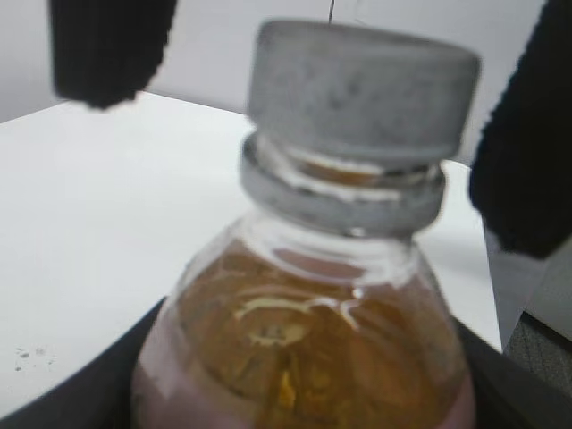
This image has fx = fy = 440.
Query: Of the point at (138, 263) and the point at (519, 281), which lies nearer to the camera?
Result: The point at (138, 263).
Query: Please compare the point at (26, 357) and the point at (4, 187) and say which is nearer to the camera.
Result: The point at (26, 357).
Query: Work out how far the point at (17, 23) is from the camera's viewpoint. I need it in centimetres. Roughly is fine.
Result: 55 cm.
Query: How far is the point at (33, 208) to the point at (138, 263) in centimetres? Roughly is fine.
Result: 11 cm.
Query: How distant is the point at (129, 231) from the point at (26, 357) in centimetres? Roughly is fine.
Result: 12 cm.
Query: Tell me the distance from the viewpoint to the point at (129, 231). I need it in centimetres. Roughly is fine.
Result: 34 cm.
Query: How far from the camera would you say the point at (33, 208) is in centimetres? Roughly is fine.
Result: 35 cm.
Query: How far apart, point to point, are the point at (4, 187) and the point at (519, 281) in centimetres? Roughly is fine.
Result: 58 cm.
